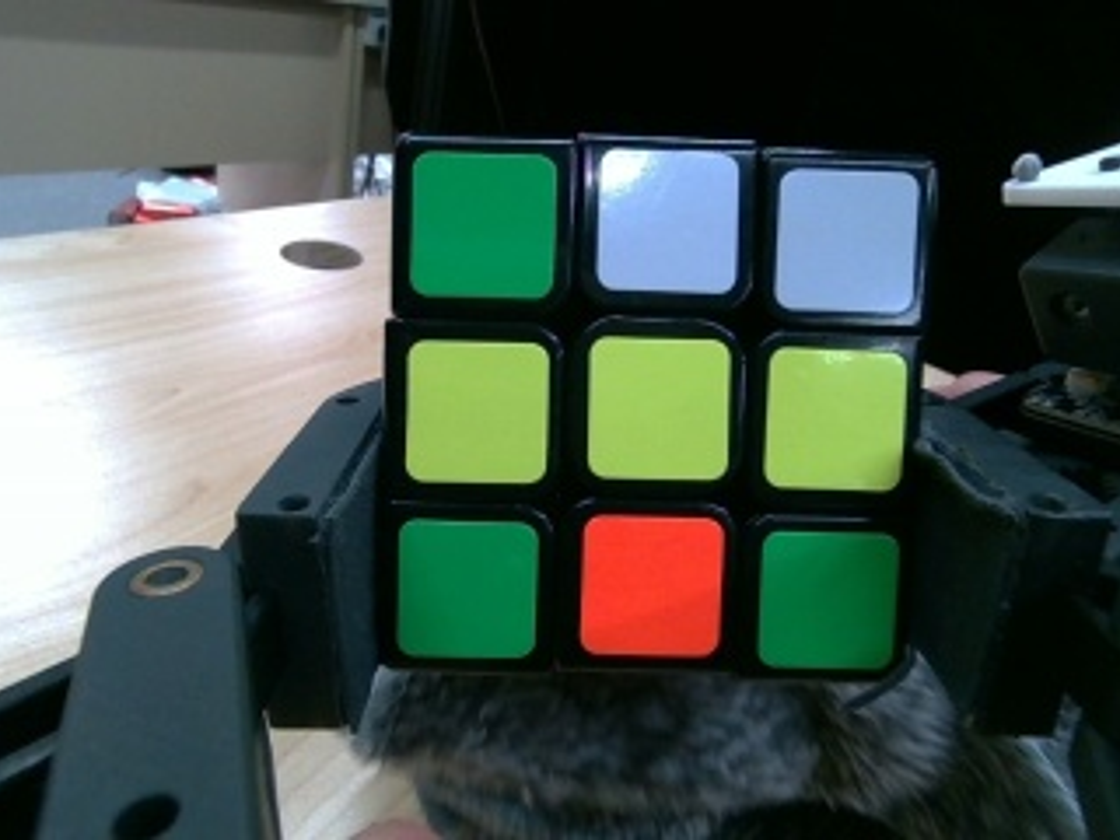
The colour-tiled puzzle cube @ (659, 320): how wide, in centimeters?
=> 5.9 centimeters
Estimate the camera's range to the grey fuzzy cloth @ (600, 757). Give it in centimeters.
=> 13.2 centimeters
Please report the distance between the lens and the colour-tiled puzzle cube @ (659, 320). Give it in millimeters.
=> 84 millimeters
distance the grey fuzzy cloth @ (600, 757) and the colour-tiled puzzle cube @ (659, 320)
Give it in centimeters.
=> 8.5 centimeters
